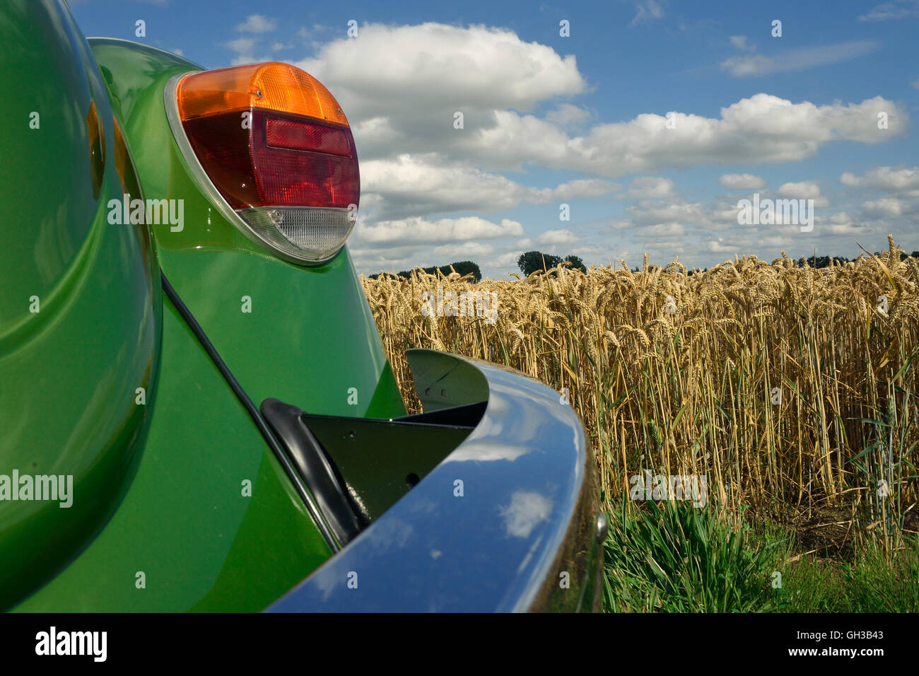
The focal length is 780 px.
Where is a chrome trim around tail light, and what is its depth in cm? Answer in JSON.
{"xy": [252, 214], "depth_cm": 73.7}
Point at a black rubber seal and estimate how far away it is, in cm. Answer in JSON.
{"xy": [254, 414], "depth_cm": 66.3}
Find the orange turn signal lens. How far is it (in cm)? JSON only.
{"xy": [256, 93], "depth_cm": 72.2}
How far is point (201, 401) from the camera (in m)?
0.65
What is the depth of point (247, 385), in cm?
67.9
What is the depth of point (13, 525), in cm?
48.5
